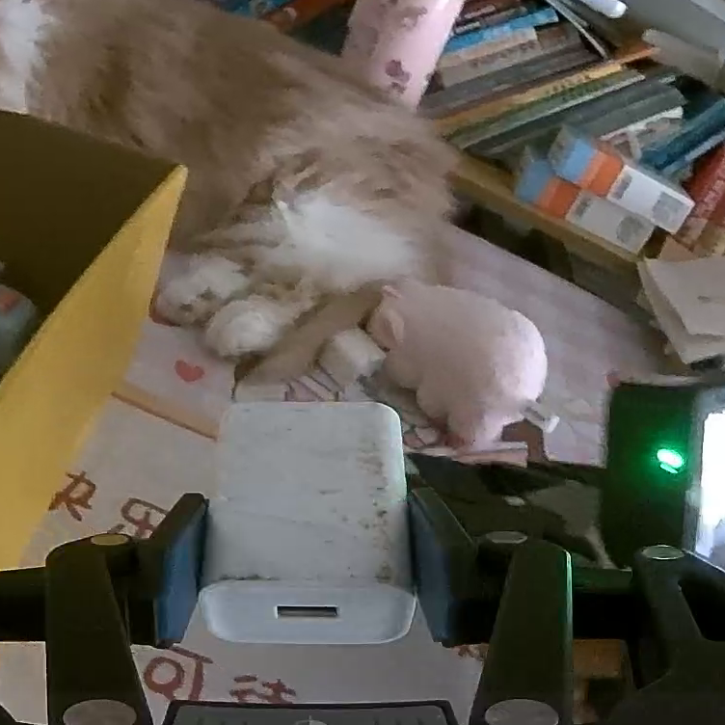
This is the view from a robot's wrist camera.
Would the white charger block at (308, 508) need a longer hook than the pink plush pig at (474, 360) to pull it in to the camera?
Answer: No
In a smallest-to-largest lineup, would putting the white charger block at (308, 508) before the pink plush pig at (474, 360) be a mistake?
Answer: No
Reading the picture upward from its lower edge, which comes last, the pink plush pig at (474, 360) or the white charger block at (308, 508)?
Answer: The pink plush pig
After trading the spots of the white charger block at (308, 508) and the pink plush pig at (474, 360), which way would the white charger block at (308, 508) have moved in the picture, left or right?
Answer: Right
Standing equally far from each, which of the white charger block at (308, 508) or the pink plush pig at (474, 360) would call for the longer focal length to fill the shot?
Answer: The white charger block
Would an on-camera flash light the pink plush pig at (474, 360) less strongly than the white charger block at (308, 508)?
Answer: Yes
